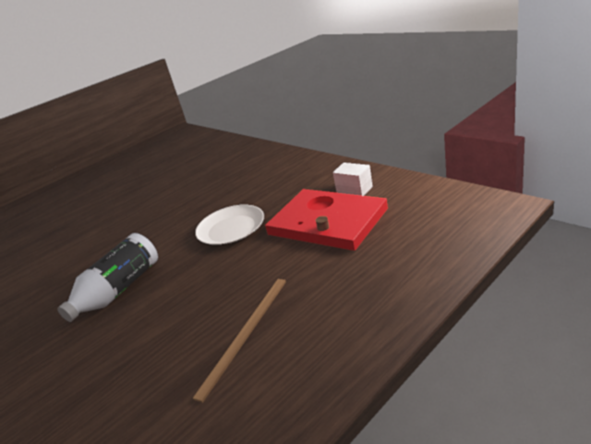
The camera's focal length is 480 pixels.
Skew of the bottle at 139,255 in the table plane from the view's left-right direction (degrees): 61
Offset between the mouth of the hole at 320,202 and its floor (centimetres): 1.3
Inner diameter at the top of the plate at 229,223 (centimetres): 13.3
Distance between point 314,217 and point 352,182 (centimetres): 12.2
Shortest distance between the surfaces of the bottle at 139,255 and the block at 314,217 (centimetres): 20.1
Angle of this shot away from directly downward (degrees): 59
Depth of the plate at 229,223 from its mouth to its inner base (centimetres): 1.2
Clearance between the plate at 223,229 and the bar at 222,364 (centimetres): 14.4
